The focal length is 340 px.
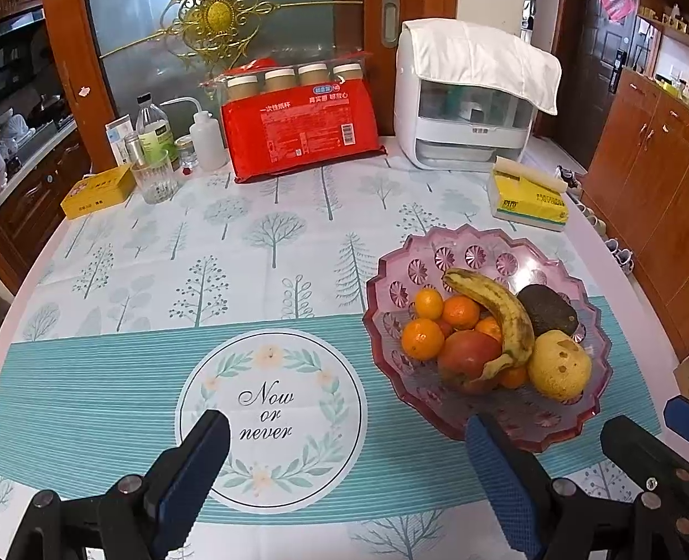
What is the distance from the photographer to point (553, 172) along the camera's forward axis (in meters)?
2.228

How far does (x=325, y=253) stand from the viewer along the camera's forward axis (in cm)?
47.6

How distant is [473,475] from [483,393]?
82 millimetres

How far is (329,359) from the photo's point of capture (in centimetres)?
36.3

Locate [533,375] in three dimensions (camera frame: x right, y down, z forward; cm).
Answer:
(18.2, 8.6, 28.1)

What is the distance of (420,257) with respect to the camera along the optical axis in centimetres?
39.3

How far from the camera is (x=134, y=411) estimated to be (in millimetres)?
314

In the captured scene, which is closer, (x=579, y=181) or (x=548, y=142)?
(x=579, y=181)

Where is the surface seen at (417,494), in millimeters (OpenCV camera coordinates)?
(68, 195, 262)

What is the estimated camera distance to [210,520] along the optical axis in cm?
24.2

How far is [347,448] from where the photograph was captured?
295mm

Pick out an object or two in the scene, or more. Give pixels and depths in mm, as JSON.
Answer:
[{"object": "red package", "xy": [299, 129], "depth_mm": 575}, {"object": "round emblem", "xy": [271, 420], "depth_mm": 315}, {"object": "table", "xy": [135, 281], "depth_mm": 451}, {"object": "white appliance", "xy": [467, 99], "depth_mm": 522}, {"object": "yellow tissue pack", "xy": [528, 201], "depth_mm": 494}, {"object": "yellow box", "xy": [98, 192], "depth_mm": 586}]

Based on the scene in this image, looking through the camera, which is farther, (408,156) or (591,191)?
(591,191)

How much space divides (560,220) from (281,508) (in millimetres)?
588

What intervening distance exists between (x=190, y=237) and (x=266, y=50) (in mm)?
457

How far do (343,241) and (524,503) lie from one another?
0.446 m

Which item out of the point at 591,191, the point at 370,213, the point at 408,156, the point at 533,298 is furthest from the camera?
the point at 591,191

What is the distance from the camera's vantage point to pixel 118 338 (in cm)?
38.2
